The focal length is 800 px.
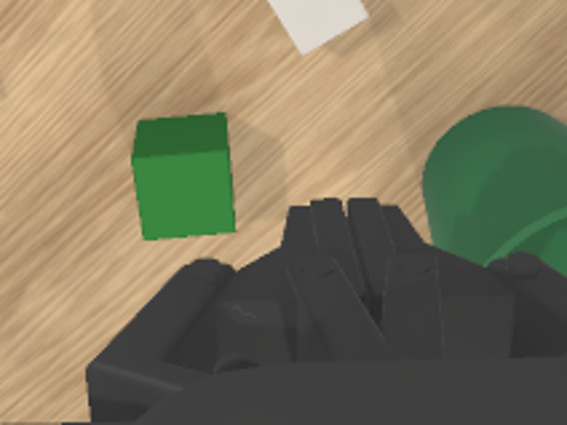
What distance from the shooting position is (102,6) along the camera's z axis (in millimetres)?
263

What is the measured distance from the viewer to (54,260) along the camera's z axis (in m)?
0.314

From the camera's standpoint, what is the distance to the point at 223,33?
0.892 ft

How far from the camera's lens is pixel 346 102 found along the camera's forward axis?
0.951ft

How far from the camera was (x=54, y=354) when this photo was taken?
337 mm

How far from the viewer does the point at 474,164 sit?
264mm
